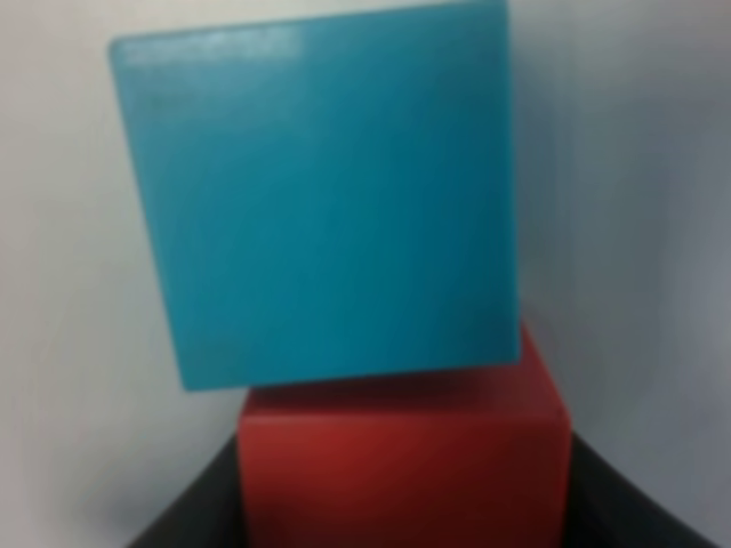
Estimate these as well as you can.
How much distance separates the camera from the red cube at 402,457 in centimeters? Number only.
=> 9.6
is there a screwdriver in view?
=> No, there's no screwdriver in view.
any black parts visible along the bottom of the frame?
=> Yes, dark parts show at the bottom on both sides.
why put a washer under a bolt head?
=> It spreads the clamping load over a wider area and protects the surface.
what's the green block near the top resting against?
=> It's blue, not green, and it looks to be against the red block.
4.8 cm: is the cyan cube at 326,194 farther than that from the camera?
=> Yes
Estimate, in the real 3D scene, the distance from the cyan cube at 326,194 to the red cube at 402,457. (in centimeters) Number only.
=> 3.9
